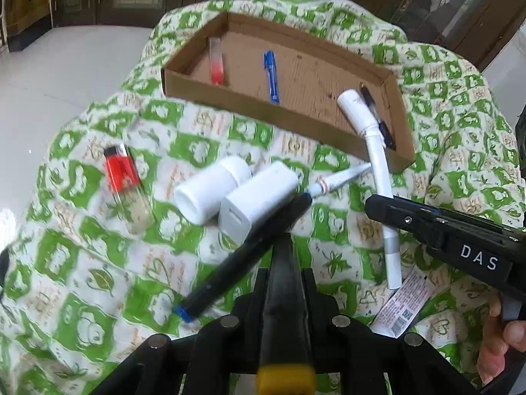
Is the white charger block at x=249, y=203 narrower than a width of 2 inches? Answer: yes
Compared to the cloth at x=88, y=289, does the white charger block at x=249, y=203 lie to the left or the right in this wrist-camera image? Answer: right
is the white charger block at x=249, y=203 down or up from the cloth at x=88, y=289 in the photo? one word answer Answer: up
